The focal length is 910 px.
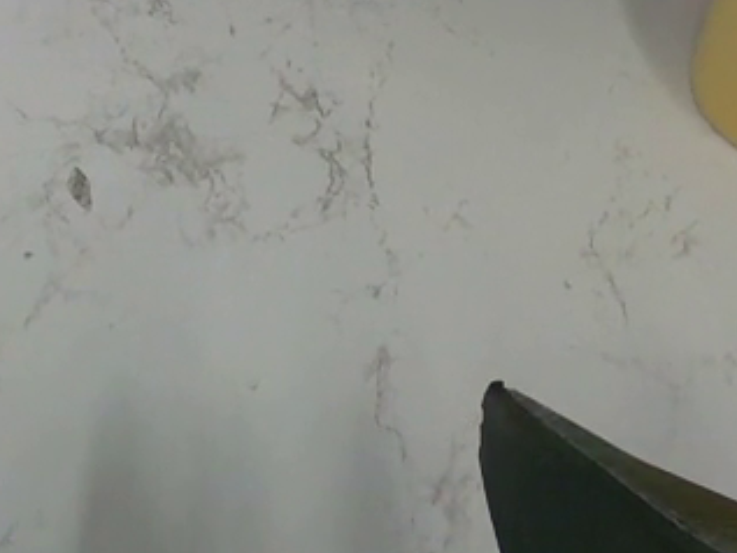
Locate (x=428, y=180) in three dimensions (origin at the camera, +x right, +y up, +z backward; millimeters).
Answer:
(16, 27, -263)

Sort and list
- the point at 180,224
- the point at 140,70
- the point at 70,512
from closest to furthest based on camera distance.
the point at 70,512, the point at 180,224, the point at 140,70

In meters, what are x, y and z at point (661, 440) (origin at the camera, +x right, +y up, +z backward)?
(0.071, -0.040, -0.235)

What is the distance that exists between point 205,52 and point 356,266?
0.085 meters

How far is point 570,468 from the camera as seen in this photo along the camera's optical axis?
0.117 m

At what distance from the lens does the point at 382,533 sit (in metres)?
0.206

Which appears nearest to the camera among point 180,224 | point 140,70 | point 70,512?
point 70,512

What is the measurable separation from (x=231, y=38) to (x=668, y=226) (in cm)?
13.9

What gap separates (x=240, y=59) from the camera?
0.273 metres

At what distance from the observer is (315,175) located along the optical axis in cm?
25.5

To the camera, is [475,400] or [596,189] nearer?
[475,400]

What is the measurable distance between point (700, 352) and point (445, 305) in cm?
6.8

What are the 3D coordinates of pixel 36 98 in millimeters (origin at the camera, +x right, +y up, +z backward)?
(-94, 51, -249)

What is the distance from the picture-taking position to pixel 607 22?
1.031 feet

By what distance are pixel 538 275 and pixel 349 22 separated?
0.102 meters

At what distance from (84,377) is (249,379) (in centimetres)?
3.9

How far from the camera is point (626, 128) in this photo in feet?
0.950

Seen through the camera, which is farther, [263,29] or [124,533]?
[263,29]

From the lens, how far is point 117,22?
27.1 cm

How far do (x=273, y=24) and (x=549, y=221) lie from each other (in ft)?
0.340

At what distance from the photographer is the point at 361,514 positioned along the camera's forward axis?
0.207m

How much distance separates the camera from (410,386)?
22.7 cm

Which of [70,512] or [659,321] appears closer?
[70,512]
